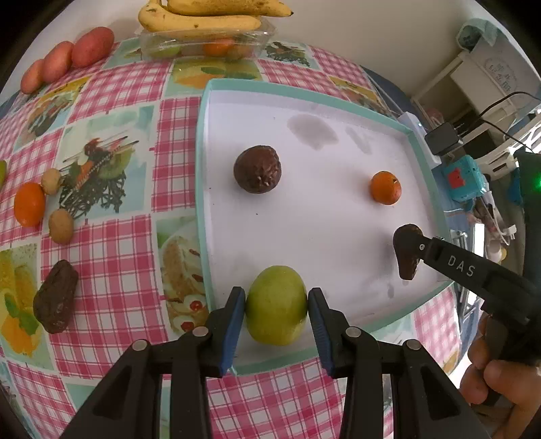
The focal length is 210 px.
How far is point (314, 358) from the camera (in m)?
0.148
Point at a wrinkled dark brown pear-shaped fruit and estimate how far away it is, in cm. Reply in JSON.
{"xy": [408, 261], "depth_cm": 17.4}
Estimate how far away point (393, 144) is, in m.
0.248
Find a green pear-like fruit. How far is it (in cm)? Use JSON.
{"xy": [277, 302], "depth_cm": 10.7}
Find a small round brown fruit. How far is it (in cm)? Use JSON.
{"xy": [258, 168], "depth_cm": 13.3}
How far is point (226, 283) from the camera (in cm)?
13.8
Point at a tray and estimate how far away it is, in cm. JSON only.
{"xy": [320, 223], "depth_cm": 17.3}
